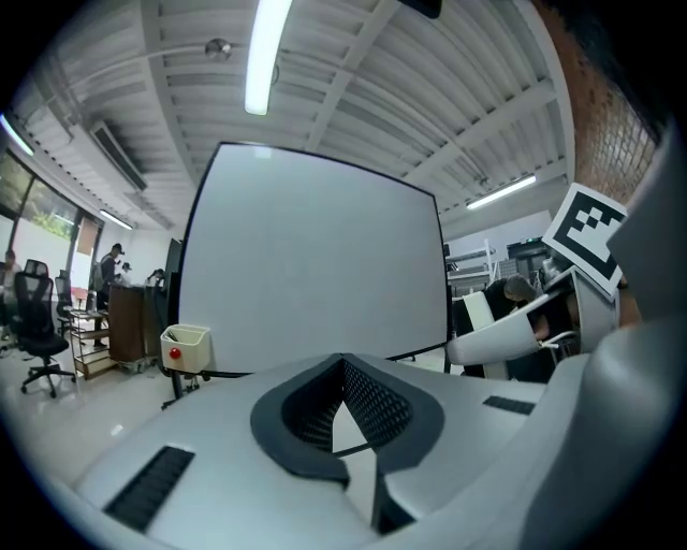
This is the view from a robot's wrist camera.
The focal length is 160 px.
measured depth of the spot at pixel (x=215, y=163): 0.431m
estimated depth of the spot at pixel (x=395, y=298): 0.642m
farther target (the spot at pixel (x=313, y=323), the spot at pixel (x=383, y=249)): the spot at pixel (x=383, y=249)
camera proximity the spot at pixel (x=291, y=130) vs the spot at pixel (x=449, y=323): the spot at pixel (x=449, y=323)
